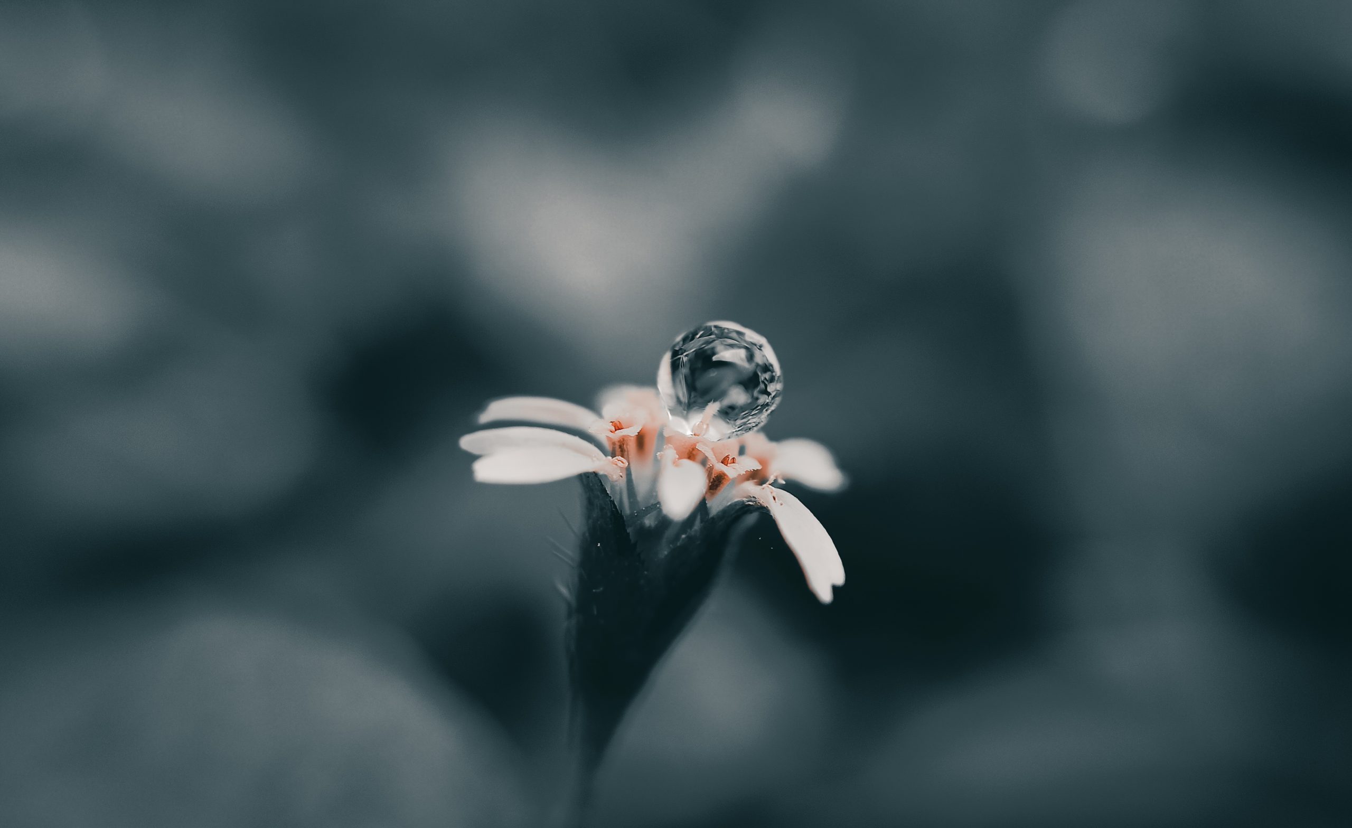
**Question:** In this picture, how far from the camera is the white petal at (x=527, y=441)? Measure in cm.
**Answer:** Estimated at 3.6 cm.

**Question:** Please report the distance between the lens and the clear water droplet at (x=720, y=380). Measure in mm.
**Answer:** Looks like 38 mm.

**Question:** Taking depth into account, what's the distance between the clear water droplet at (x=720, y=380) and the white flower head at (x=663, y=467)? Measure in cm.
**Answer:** About 0.5 cm apart.

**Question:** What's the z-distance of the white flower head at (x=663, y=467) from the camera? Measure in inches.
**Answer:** About 1.4 in.

